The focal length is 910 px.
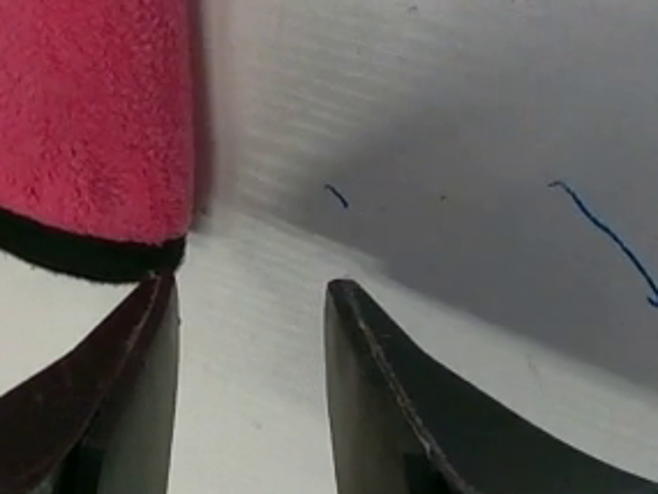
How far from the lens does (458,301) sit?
154 mm

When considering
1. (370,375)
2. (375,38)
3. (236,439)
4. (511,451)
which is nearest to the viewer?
(511,451)

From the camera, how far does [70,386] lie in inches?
3.81

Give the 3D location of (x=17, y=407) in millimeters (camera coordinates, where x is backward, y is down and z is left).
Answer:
(-92, 16, 32)

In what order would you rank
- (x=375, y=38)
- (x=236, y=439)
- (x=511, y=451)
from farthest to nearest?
(x=236, y=439)
(x=375, y=38)
(x=511, y=451)

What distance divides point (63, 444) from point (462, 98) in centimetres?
7.7

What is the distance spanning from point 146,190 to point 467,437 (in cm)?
8.9

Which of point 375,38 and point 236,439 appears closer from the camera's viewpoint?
point 375,38

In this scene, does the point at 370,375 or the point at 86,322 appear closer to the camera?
the point at 370,375

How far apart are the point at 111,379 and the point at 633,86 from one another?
0.074m

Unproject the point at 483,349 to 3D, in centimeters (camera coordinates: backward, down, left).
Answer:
(-15.8, 1.7, -2.6)

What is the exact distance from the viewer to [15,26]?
0.151 meters

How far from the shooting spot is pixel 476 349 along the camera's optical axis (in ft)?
0.521

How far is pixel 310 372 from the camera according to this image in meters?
0.185

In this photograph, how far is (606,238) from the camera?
0.134 metres

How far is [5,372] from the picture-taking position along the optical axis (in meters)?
0.254

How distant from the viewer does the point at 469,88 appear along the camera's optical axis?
0.130m

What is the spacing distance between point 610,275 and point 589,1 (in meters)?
0.042

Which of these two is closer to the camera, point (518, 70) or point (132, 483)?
point (132, 483)

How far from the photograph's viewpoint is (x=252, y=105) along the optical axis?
151mm

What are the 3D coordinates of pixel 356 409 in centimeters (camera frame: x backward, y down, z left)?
(-11.7, 2.0, -0.3)

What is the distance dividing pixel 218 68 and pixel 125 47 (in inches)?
0.63

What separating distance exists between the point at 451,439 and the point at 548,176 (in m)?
0.056
